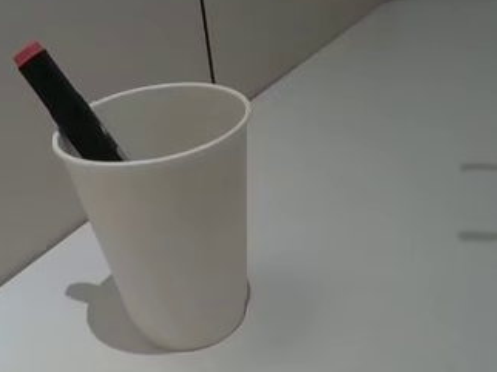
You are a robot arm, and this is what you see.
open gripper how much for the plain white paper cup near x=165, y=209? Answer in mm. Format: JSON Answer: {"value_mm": 72}
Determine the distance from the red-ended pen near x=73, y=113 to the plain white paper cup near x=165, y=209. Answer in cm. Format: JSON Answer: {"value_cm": 6.4}
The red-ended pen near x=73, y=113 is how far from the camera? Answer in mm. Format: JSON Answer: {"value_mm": 270}
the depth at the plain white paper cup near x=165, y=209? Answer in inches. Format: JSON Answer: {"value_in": 9.9}
